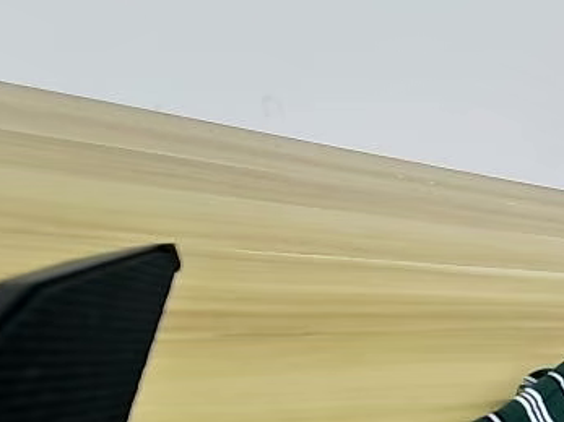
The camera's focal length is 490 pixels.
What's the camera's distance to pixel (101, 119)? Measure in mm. 559
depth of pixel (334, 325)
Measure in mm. 296
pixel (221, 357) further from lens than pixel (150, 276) yep
